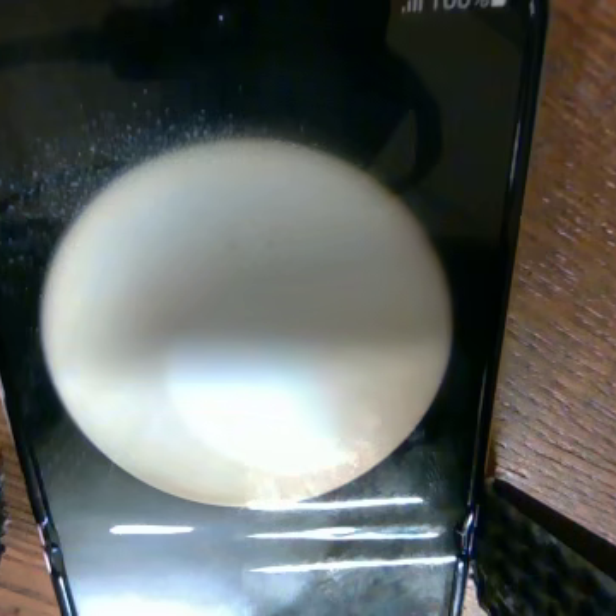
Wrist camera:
wrist image vertical delta from the tool axis to the phone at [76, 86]:
up 6.6 cm
approach-axis distance from the gripper tips to the phone:
0.7 cm
the phone L/R of the fingertips:
left
